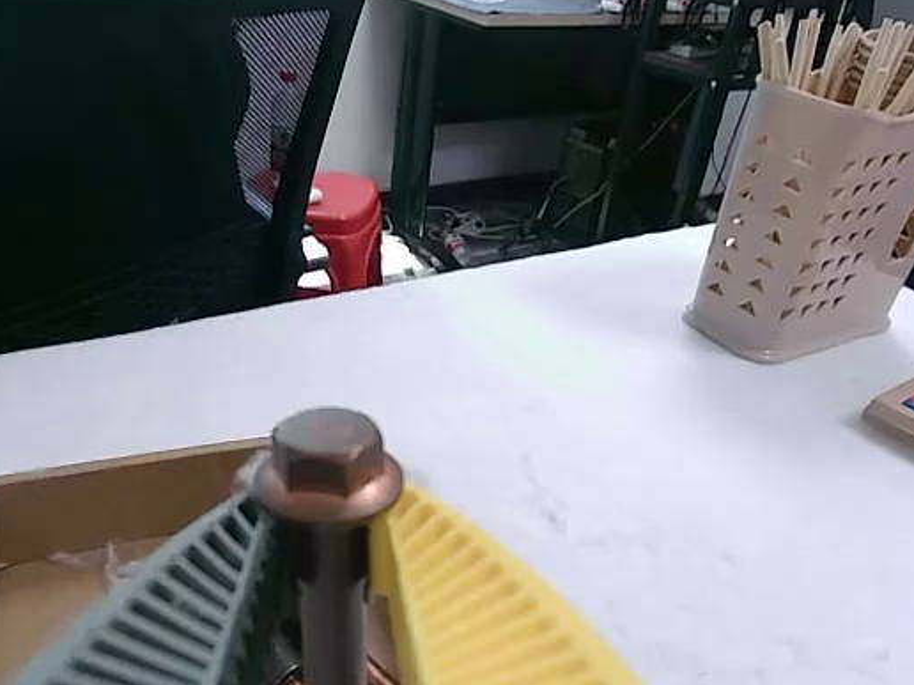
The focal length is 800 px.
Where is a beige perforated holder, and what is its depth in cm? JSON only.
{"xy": [812, 207], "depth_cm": 43.5}
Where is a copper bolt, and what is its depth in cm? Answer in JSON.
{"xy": [328, 599], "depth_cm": 12.2}
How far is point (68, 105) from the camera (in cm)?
60.9
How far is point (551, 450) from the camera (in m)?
0.417
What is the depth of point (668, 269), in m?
0.609
